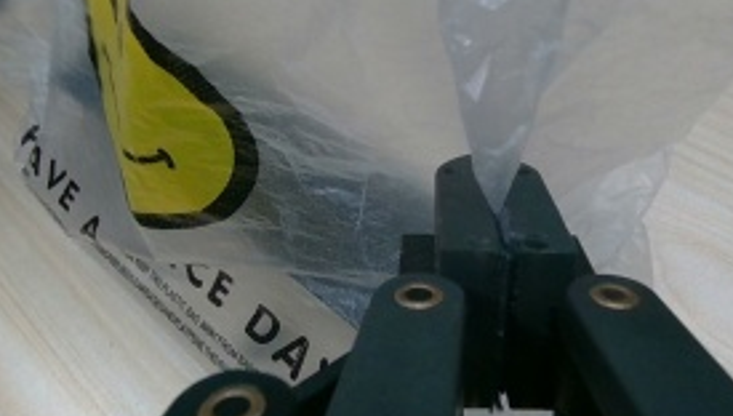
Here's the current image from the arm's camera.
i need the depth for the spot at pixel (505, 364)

~8.1cm.

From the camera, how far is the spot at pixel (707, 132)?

~23.1cm.

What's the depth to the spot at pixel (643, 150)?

~23.0cm.

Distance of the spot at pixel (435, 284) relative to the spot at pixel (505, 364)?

~1.6cm.

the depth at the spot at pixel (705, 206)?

~21.7cm.

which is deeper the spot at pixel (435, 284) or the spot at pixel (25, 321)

The spot at pixel (25, 321).

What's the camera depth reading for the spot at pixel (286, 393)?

~6.2cm.

